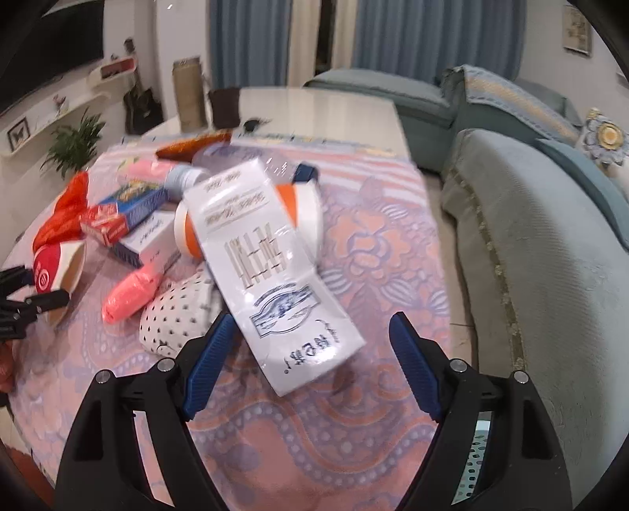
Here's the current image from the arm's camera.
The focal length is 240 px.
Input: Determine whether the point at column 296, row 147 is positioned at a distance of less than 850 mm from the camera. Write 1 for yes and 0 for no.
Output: 1
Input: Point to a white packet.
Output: column 271, row 275
